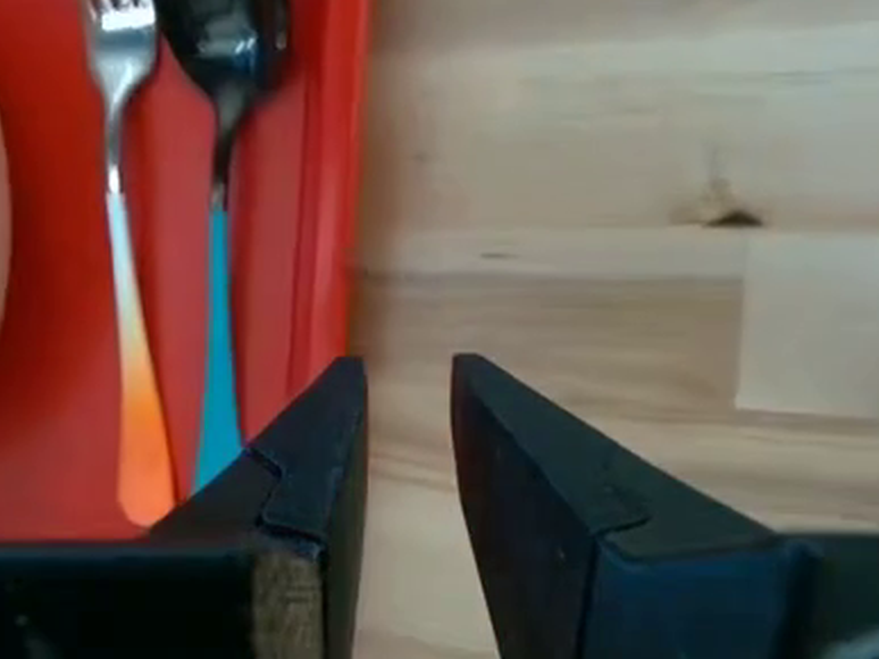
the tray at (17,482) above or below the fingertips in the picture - Below
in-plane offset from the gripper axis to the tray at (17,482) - Left: 13 cm, down: 12 cm
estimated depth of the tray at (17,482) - 27 cm
